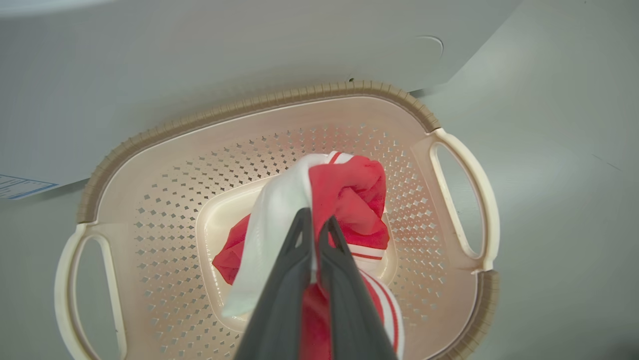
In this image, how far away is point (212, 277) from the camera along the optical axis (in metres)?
0.263

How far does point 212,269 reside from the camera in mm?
267

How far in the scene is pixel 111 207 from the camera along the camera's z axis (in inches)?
7.01

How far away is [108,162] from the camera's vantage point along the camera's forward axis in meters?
0.167

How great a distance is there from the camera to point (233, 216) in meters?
0.283

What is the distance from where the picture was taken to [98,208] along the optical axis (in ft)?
0.556

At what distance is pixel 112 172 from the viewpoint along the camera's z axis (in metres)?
0.173

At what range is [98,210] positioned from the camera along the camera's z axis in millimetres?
170
